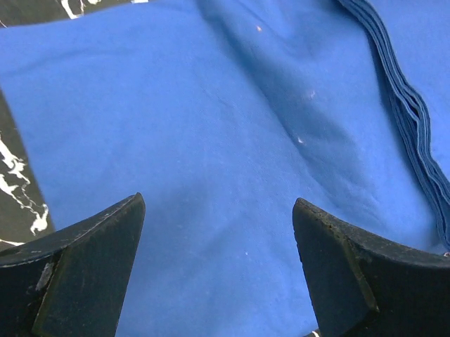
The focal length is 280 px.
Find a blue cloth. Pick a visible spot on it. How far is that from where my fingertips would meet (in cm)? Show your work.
Where the fingertips would meet: pixel (216, 205), depth ≈ 14.9 cm
Blue cloth: pixel (226, 109), depth ≈ 24.2 cm
Forward = object depth − fingertip depth = 24.2 − 14.9 = 9.3 cm
Right of the fingertips ≈ 0.7 cm
Down from the fingertips ≈ -7.3 cm
Distance = √(forward² + right² + down²) = √(9.3² + 0.7² + (-7.3)²) = 11.8 cm
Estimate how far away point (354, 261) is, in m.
0.081
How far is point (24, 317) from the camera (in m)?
0.064
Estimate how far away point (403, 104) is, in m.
0.226
